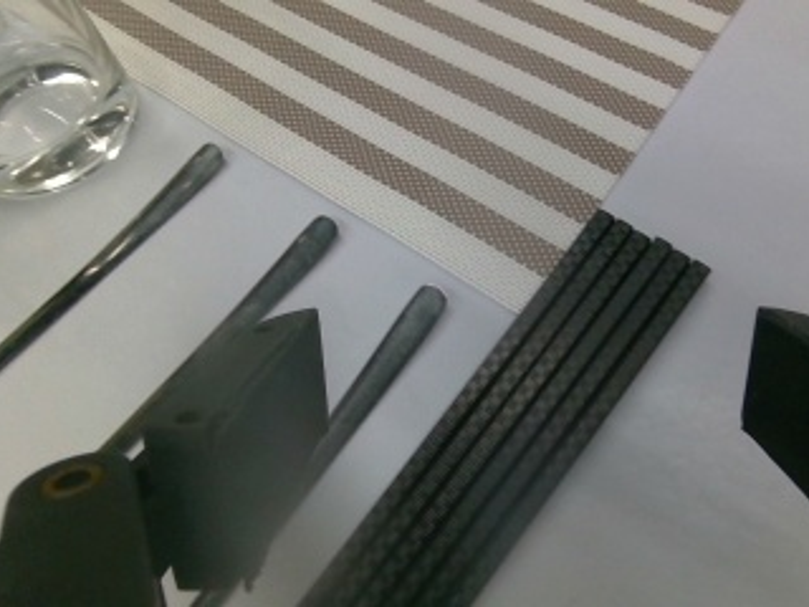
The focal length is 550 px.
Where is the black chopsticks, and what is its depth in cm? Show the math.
Position in the image: (544, 418)
Edges: (456, 400), (560, 480)
Apparent size = √((560 − 456)² + (480 − 400)²) = 131 px
Actual size ≈ 3.4 cm
Distance = focal length × actual size ÷ apparent size = 550 × 3.4 ÷ 131 = 14.3 cm
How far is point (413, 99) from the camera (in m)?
0.20
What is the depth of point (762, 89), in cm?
19.4
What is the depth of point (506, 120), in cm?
19.1
